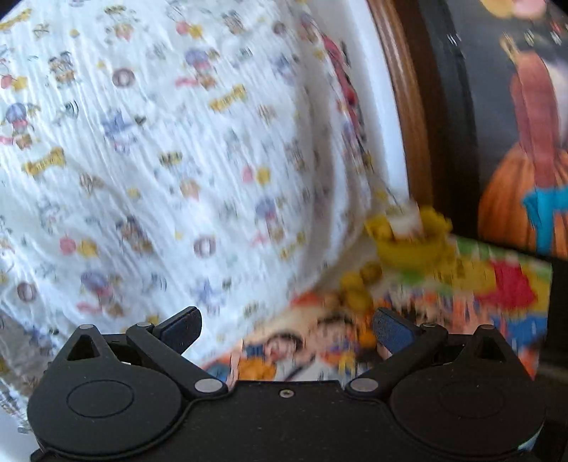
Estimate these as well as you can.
**Question:** How far into the scene is point column 185, row 175, counting from the camera (cm)? Roughly is fine.
**Answer:** It's roughly 36 cm from the lens.

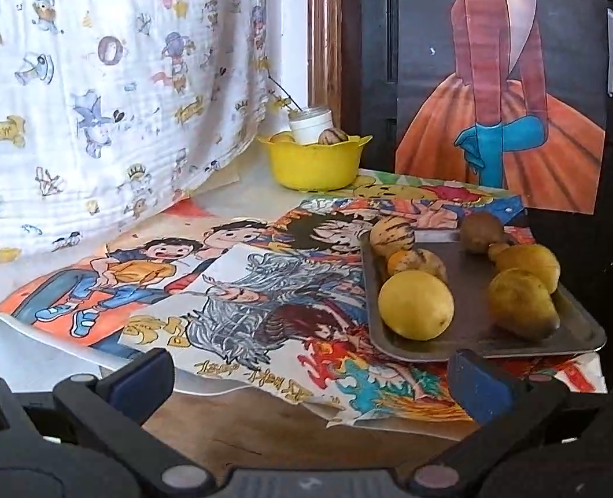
**Question:** How far into the scene is point column 458, row 107, counting from the camera (cm)? Roughly is fine.
**Answer:** It's roughly 102 cm from the lens.

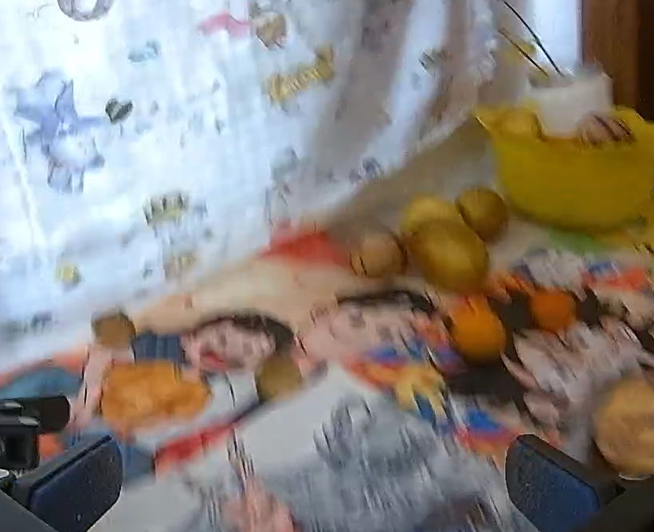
**Question:** How far into the scene is point column 40, row 489, counting from the camera (cm)? Roughly is fine.
**Answer:** It's roughly 9 cm from the lens.

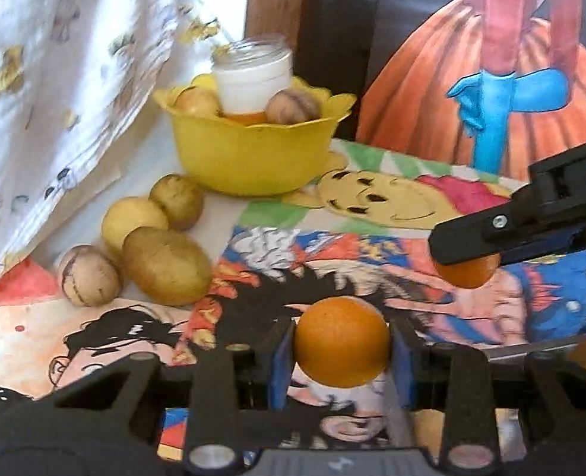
**Question:** How far into the scene is point column 526, row 4, counting from the camera (cm)? Roughly is fine.
**Answer:** It's roughly 63 cm from the lens.

